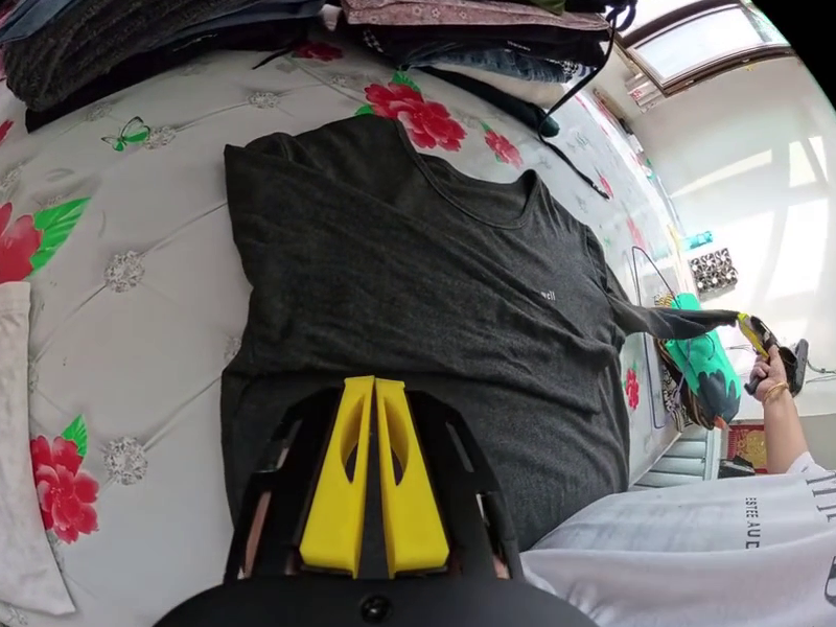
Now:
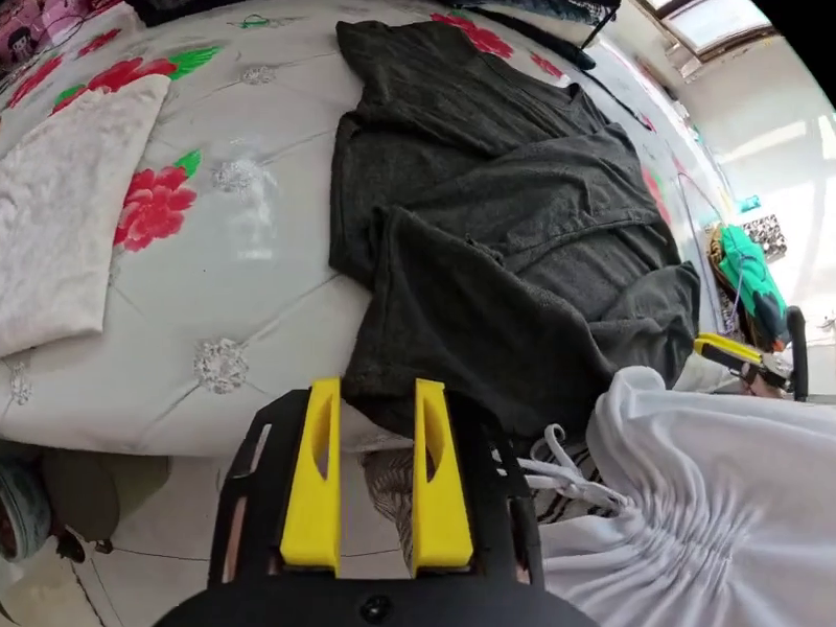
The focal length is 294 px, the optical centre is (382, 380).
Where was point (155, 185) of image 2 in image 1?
[54, 462]
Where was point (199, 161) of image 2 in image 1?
[85, 435]
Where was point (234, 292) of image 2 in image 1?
[167, 590]
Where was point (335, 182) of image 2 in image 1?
[228, 472]
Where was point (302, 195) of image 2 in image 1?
[198, 490]
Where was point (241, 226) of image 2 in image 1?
[151, 528]
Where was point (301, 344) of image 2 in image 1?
hidden
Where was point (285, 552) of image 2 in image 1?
on the gripper
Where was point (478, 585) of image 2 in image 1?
on the gripper
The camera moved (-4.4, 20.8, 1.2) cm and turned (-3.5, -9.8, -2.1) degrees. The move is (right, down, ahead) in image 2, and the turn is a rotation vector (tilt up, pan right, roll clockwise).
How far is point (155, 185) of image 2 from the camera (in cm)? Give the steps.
In image 1: (54, 462)
Lens distortion: too large to triangulate
Estimated depth ≈ 16.8 cm
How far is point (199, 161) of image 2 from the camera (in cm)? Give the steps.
In image 1: (85, 435)
Lens distortion: too large to triangulate
Estimated depth ≈ 17.8 cm
